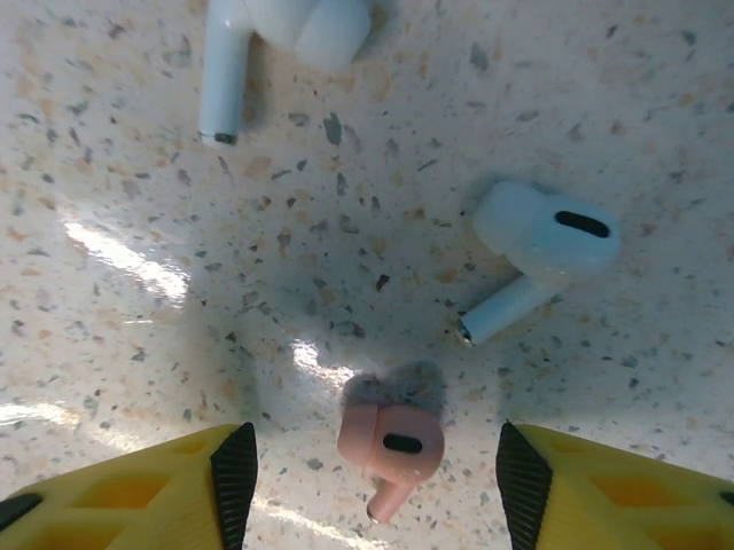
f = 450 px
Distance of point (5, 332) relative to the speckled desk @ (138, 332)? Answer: approximately 0.027 m
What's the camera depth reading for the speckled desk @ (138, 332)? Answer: approximately 0.090 m
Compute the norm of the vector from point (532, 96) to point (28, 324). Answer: approximately 0.105 m
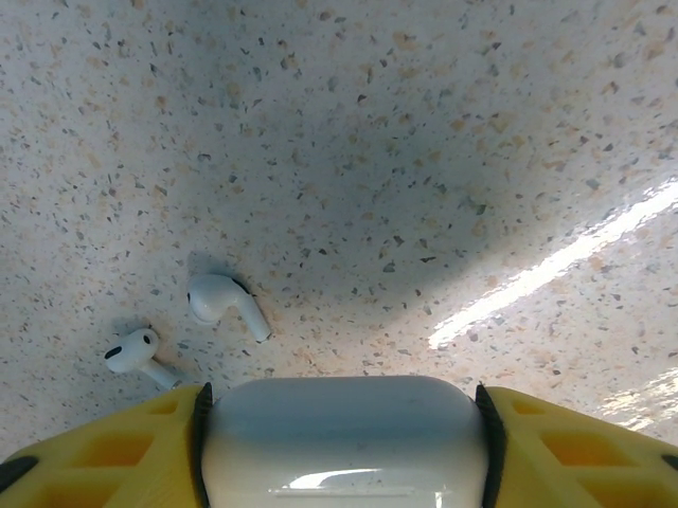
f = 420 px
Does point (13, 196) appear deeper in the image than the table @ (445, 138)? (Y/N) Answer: Y
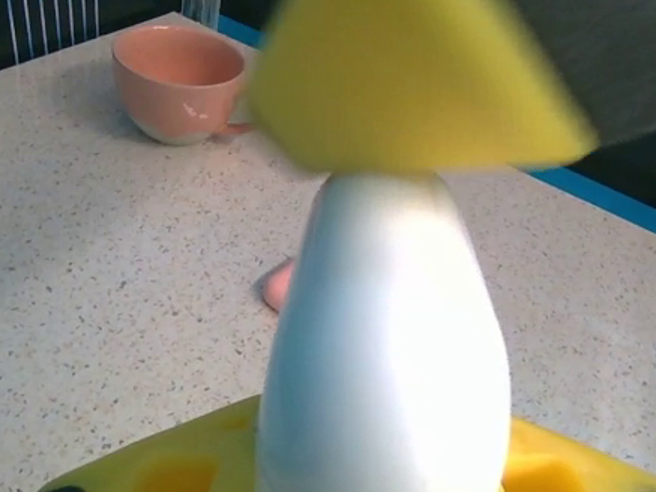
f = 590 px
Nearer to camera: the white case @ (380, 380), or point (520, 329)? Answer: the white case @ (380, 380)
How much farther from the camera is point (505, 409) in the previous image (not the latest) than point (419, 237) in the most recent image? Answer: 0.021 m
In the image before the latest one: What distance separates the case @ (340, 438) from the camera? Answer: approximately 0.077 m
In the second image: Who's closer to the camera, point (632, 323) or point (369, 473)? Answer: point (369, 473)
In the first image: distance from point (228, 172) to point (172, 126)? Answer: approximately 0.012 m
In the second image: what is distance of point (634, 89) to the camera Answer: approximately 0.088 m
